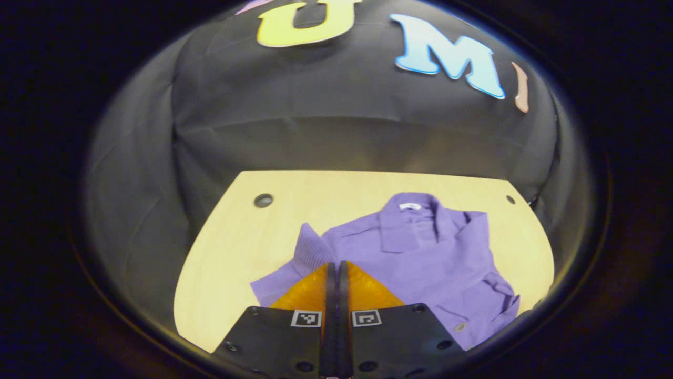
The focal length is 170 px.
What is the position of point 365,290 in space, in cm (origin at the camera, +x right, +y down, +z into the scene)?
(1.9, 7.2, 9.2)

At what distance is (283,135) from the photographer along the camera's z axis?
483mm

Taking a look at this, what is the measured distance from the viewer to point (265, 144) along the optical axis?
1.669 ft

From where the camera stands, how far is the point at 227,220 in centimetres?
35.8

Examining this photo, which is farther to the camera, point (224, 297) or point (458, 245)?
point (458, 245)

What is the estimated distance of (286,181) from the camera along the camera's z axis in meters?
0.501

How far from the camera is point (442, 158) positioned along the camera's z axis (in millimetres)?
467

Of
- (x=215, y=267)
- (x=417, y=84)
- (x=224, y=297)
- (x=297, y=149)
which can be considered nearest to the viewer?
(x=224, y=297)

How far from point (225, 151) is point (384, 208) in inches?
24.20

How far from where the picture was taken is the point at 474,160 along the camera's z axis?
44.5 cm

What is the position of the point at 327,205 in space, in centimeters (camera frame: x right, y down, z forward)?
(-2.4, 3.3, 42.0)

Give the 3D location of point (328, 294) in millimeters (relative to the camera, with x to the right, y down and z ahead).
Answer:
(-5, 72, 89)

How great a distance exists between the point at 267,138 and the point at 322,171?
226 millimetres

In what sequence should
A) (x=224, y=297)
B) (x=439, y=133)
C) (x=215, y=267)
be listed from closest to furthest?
(x=224, y=297) → (x=215, y=267) → (x=439, y=133)

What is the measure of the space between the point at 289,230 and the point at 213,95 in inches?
23.08

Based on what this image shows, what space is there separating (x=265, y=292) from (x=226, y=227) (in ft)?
0.721

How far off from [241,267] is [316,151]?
42.0cm

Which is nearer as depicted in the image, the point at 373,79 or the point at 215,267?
the point at 215,267

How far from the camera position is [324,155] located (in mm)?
519

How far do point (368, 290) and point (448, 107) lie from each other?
509 millimetres

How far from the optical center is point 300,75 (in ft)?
1.179

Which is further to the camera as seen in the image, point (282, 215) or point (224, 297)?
point (282, 215)

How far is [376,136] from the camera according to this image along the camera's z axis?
0.455 m
